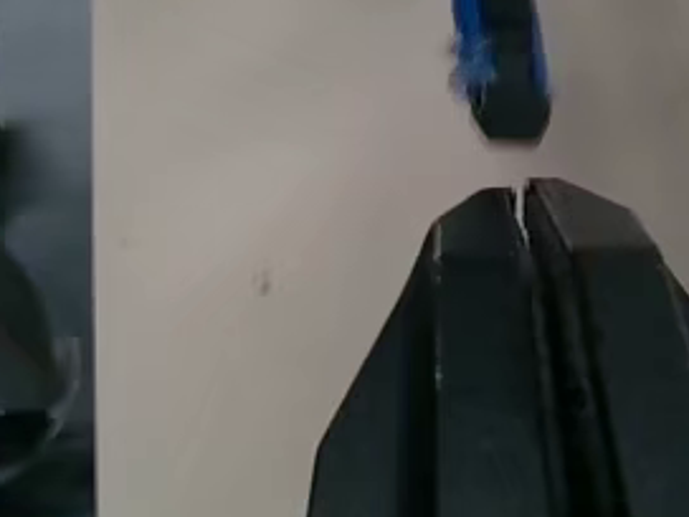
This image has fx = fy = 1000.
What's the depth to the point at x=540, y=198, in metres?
0.085
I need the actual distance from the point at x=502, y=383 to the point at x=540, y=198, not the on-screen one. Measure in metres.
0.025
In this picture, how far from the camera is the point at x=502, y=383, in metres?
0.064
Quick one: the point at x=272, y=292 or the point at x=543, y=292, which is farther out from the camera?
point at x=272, y=292
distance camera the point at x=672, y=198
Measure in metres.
0.193
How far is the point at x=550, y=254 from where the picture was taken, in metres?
0.076
